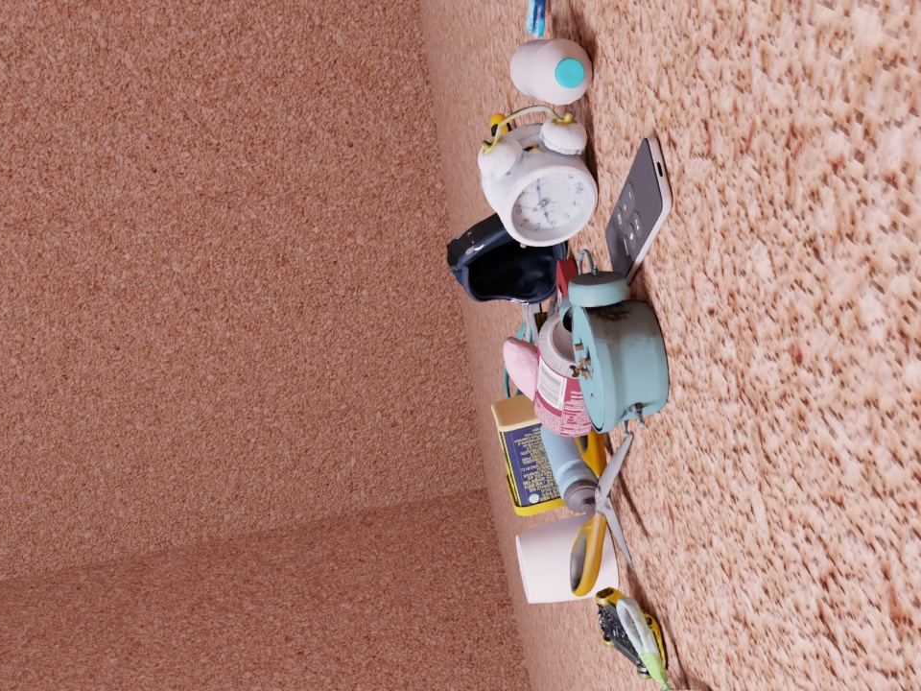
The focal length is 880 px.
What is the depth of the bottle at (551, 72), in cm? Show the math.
Endpoints: (509, 71), (592, 71)
Real size ~ 6.0 cm
Size in pixels = 592 - 509 = 83 px
Distance = focal length * real size / size in pixels = 880 * 6.0 / 83 = 63.6 cm
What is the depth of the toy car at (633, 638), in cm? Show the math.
Endpoints: (598, 592), (666, 685)
Real size ~ 9.6 cm
Size in pixels = sqrt((666 - 598)**2 + (685 - 592)**2) = 115 px
Distance = focal length * real size / size in pixels = 880 * 9.6 / 115 = 73.5 cm
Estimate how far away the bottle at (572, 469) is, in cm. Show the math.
Endpoints: (545, 426), (574, 512)
Real size ~ 9.2 cm
Size in pixels = sqrt((574 - 545)**2 + (512 - 426)**2) = 91 px
Distance = focal length * real size / size in pixels = 880 * 9.2 / 91 = 89.0 cm
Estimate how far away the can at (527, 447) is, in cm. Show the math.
Endpoints: (506, 397), (540, 512)
Real size ~ 14.0 cm
Size in pixels = sqrt((540 - 506)**2 + (512 - 397)**2) = 120 px
Distance = focal length * real size / size in pixels = 880 * 14.0 / 120 = 102.7 cm
